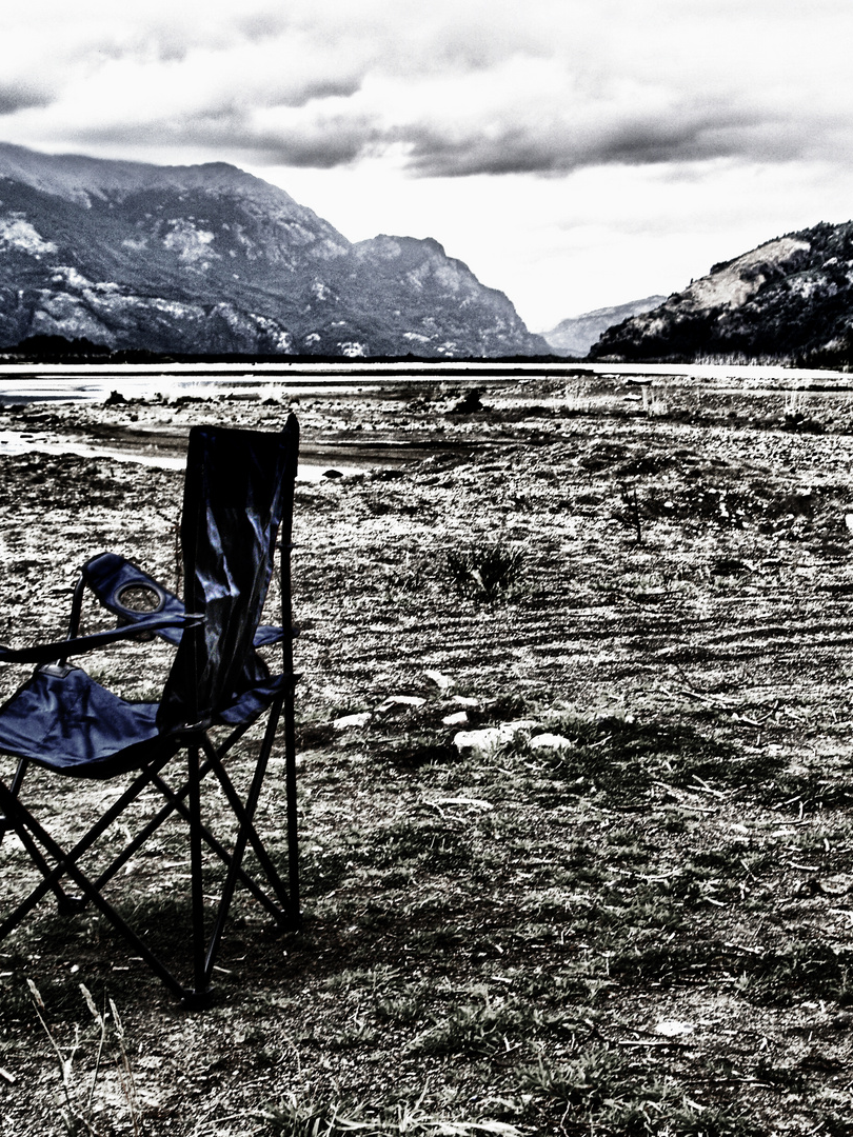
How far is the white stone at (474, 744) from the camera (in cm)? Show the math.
Opposite edges: (452, 743), (500, 738)
Physical span ≈ 26.2 cm
Span in the image = √((500 - 452)² + (743 - 738)²) = 48 px
Focal length ≈ 1100 px
Distance from the camera = focal length · physical span / span in the image = 1100 · 26.2 / 48 = 600.4 cm
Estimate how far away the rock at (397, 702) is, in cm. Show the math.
Opposite edges: (376, 707), (425, 700)
Physical span ≈ 30.9 cm
Span in the image = √((425 - 376)² + (707 - 700)²) = 49 px
Distance from the camera = focal length · physical span / span in the image = 1100 · 30.9 / 49 = 693.7 cm
